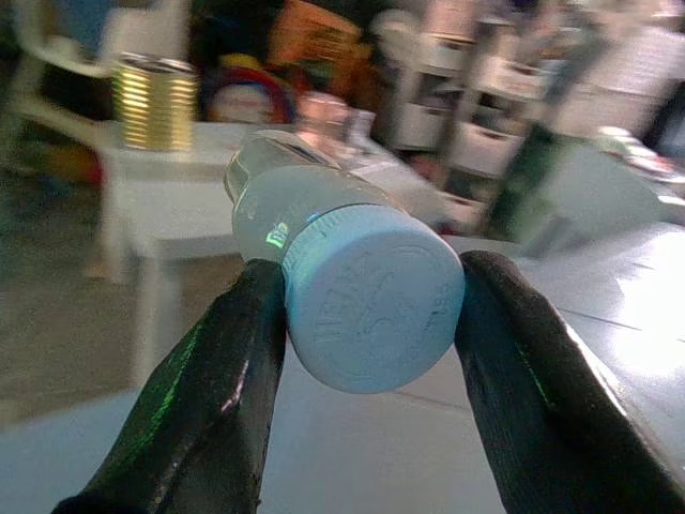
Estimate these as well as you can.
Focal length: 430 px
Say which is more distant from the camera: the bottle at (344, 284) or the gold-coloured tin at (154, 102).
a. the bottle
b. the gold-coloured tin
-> b.
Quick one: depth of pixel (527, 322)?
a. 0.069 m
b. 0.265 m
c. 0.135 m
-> a.
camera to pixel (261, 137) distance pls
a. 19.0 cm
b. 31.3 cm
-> a.
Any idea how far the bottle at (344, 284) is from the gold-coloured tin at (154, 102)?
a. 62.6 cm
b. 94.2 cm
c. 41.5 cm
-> b.
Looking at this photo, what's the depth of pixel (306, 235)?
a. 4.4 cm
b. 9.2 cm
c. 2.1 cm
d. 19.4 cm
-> b.
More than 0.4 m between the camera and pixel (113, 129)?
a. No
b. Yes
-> b.
